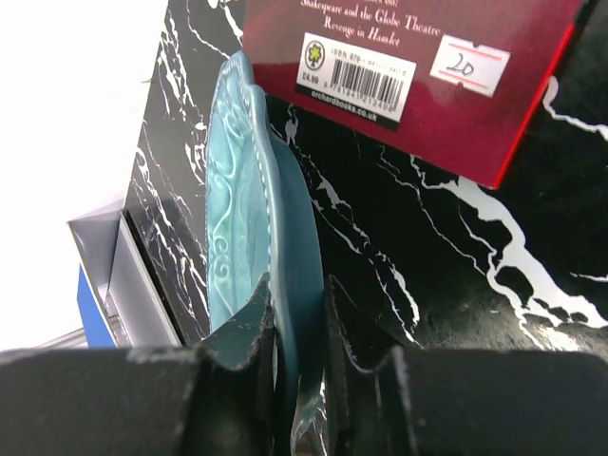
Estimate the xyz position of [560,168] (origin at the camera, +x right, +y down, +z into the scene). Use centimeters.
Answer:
(7.3, -1.8, 10.7)

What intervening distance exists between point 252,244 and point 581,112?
17.9cm

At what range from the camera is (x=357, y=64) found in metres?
0.14

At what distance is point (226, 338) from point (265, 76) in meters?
0.13

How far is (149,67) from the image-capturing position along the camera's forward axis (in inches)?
11.70

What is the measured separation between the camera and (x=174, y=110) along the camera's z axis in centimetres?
28.9

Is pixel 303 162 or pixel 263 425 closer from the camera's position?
pixel 263 425

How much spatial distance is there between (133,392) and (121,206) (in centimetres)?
49.6

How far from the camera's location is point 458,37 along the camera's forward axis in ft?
0.37

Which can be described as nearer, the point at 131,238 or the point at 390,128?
the point at 390,128

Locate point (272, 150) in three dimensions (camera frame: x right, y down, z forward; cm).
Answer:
(-1.1, -2.5, 11.6)

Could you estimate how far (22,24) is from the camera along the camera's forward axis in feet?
0.73

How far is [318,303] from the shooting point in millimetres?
114

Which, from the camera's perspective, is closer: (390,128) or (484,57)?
(484,57)

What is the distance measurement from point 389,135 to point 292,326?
0.260 feet

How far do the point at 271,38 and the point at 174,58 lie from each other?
0.14 meters

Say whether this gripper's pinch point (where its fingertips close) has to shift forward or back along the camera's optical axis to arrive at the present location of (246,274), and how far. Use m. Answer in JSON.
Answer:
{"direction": "forward", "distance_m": 0.102}

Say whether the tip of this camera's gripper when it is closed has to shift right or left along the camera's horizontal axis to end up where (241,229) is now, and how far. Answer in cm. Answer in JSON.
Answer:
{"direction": "left", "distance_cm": 4.0}

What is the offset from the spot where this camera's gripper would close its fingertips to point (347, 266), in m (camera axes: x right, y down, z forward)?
(0.022, -0.002, 0.038)

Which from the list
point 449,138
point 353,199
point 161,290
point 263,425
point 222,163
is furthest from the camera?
point 161,290

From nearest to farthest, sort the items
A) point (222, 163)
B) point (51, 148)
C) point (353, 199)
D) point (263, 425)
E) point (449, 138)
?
point (263, 425) → point (449, 138) → point (353, 199) → point (222, 163) → point (51, 148)

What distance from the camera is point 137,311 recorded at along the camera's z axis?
563 mm

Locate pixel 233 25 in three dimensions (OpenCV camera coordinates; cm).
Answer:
(-4.1, -11.5, 20.5)

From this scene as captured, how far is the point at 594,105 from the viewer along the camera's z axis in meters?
0.10

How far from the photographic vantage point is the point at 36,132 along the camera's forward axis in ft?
0.98

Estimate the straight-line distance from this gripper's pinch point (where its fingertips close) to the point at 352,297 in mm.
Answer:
50

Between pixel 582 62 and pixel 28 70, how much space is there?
1.016 feet
